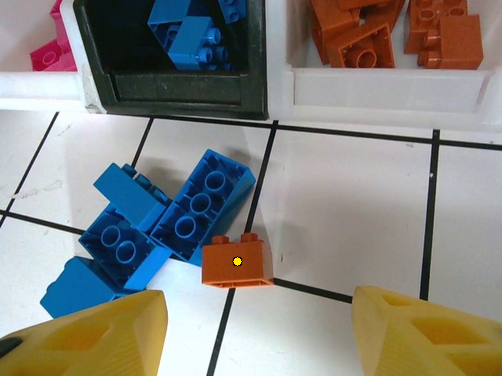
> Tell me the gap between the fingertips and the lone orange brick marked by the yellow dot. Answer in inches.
2.4
